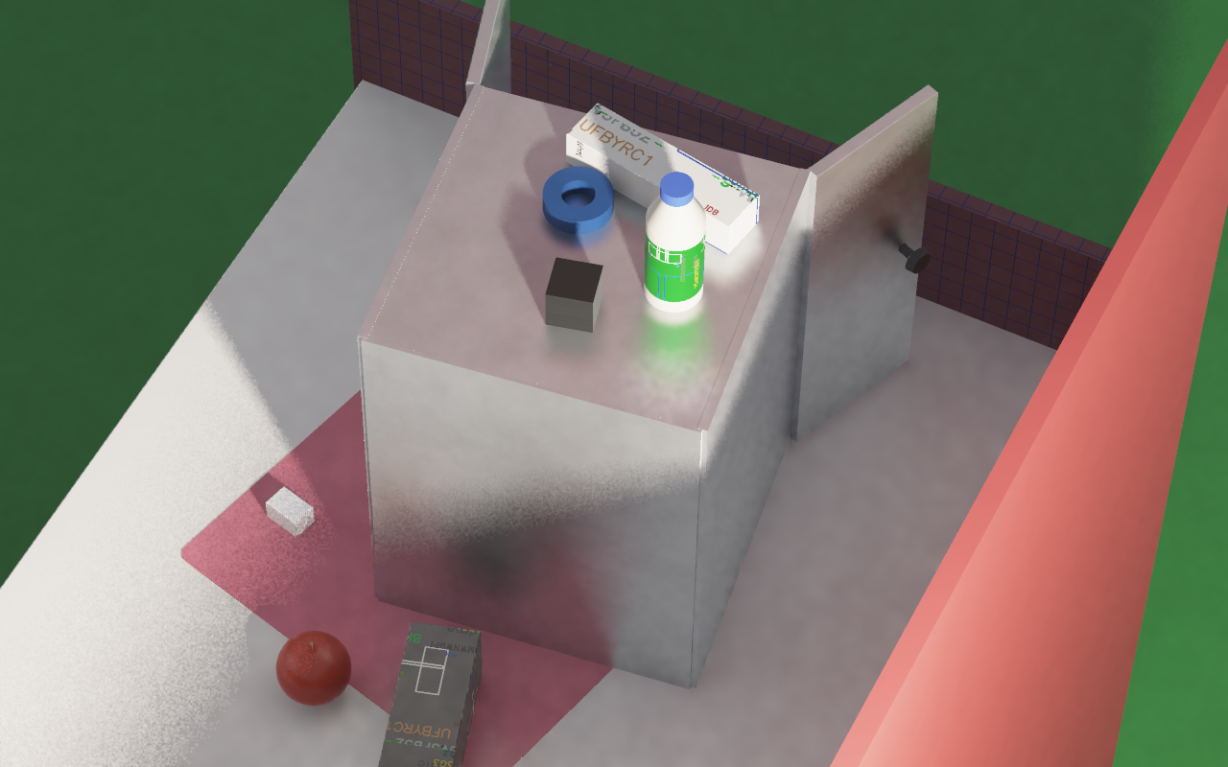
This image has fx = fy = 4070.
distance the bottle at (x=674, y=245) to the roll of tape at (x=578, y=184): 0.2 m
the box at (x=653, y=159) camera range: 3.8 m
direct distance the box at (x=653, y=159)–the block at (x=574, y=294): 0.2 m
